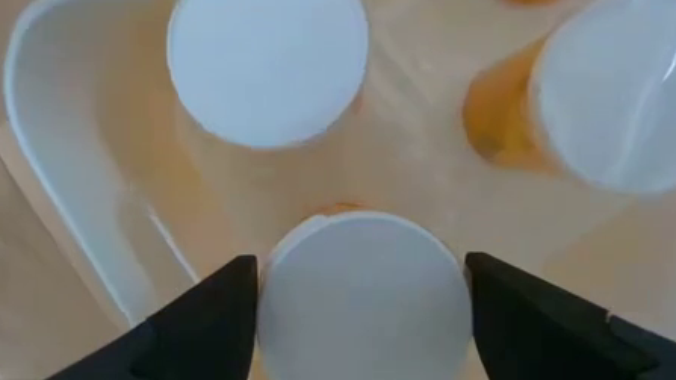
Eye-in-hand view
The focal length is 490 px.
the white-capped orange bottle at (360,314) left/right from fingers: left 0.3 centimetres
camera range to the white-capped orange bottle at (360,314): 9.6 centimetres
